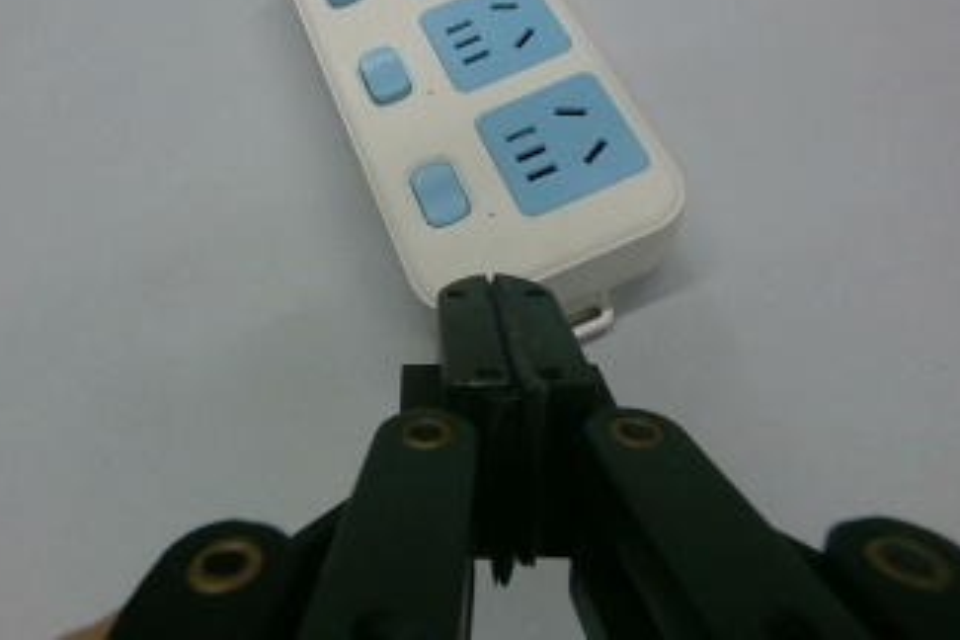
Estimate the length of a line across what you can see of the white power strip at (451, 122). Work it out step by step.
Physical size ≈ 6.9 cm
Endpoints: (361, 160), (601, 60)
Size in pixels = √((601 − 361)² + (160 − 60)²) = 260 px
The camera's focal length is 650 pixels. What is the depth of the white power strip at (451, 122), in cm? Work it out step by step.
Depth = focal length × physical size / size in pixels = 650 × 6.9 / 260 = 17.2 cm
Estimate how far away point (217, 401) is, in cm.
18.1
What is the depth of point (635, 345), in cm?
16.8
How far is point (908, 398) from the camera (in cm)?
15.2
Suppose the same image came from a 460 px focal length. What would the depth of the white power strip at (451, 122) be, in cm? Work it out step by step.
Depth = focal length × physical size / size in pixels = 460 × 6.9 / 260 = 12.2 cm
